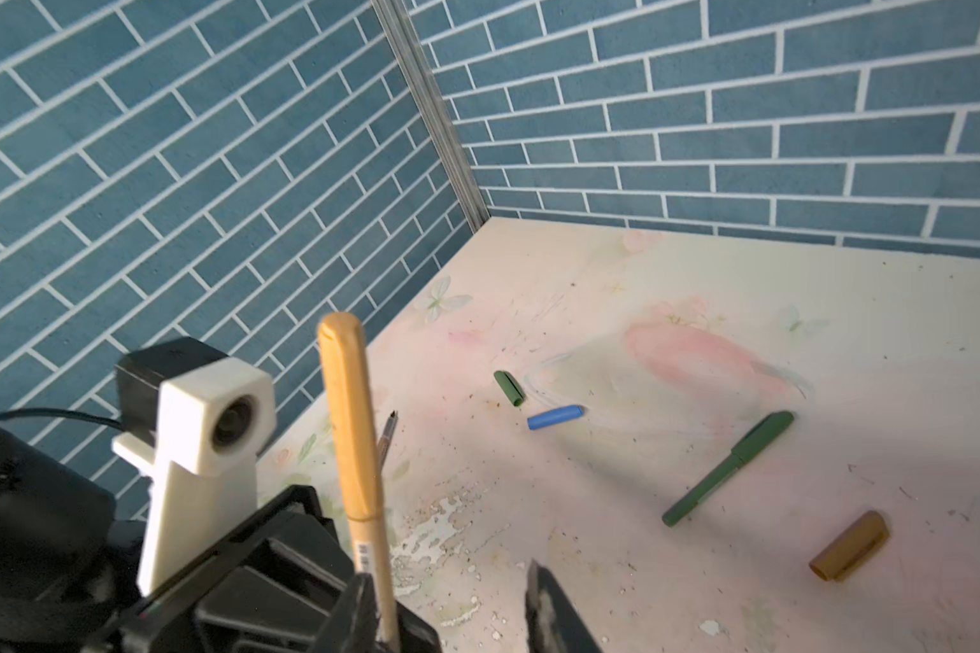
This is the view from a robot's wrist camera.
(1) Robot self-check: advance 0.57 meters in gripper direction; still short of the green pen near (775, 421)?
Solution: no
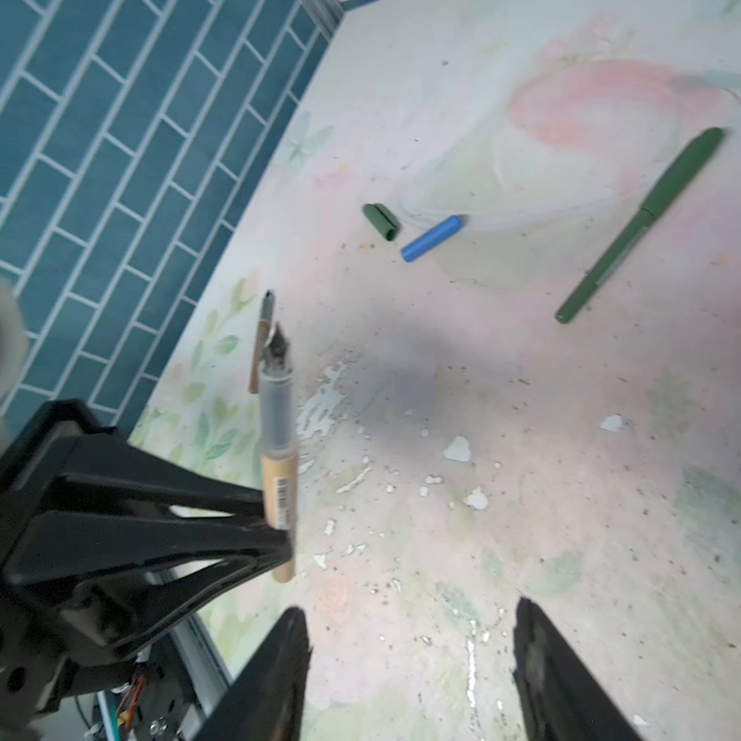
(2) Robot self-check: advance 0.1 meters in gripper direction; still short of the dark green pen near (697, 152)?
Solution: yes
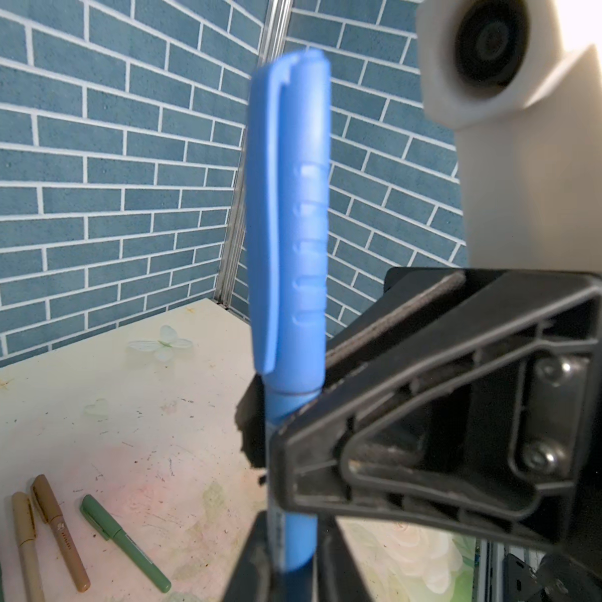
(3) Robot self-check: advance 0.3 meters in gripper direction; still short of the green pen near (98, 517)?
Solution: no
